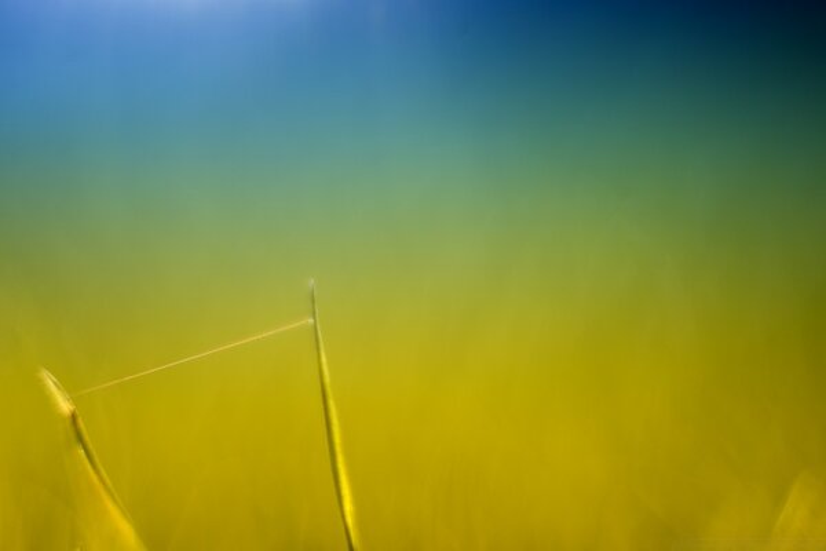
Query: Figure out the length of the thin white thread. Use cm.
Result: 4.2
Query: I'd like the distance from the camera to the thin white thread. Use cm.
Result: 14.6
